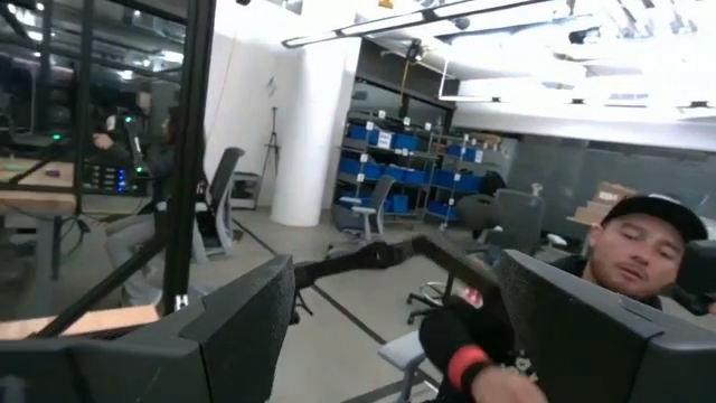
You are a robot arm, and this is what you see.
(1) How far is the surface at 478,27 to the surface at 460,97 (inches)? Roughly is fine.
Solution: 79 in or so.
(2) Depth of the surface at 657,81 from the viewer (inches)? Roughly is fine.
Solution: 158 in from the camera.
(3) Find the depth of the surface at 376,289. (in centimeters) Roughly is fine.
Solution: Maybe 357 cm.
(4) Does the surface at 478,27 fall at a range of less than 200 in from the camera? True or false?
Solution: True
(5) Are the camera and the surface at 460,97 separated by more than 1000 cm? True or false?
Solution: False
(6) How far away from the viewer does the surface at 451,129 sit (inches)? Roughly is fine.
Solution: The depth is 238 in.
